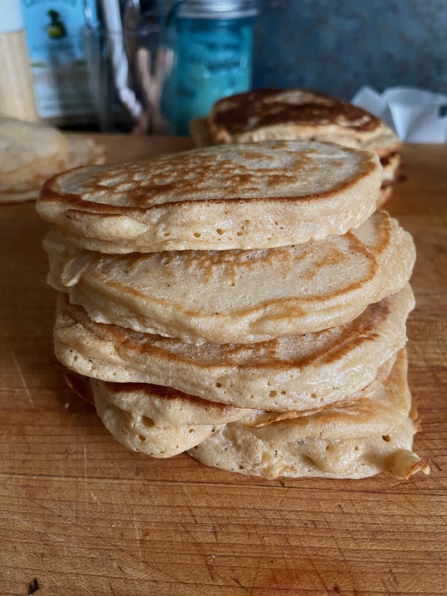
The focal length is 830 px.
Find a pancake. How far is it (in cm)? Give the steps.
Pixel: (237, 285)
Opposite edges: (56, 288), (408, 273)
Size in pixels = sqrt((408 - 56)**2 + (288 - 273)**2) = 352 px
Physical size ~ 10.6 cm
Depth = focal length * physical size / size in pixels = 830 * 10.6 / 352 = 25.0 cm
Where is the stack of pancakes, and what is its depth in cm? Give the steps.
Pixel: (239, 306)
Opposite edges: (40, 199), (414, 410)
Size in pixels = sqrt((414 - 40)**2 + (410 - 199)**2) = 429 px
Physical size ~ 13.2 cm
Depth = focal length * physical size / size in pixels = 830 * 13.2 / 429 = 25.5 cm
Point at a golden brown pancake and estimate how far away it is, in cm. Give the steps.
Pixel: (240, 364)
Opposite edges: (57, 356), (402, 347)
Size in pixels = sqrt((402 - 57)**2 + (356 - 347)**2) = 345 px
Physical size ~ 10.4 cm
Depth = focal length * physical size / size in pixels = 830 * 10.4 / 345 = 25.0 cm
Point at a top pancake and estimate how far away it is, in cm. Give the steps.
Pixel: (216, 197)
Opposite edges: (40, 212), (380, 182)
Size in pixels = sqrt((380 - 40)**2 + (212 - 182)**2) = 341 px
Physical size ~ 10.7 cm
Depth = focal length * physical size / size in pixels = 830 * 10.7 / 341 = 26.0 cm
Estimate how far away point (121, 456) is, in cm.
27.1
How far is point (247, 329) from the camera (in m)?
0.240
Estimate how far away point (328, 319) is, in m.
0.244
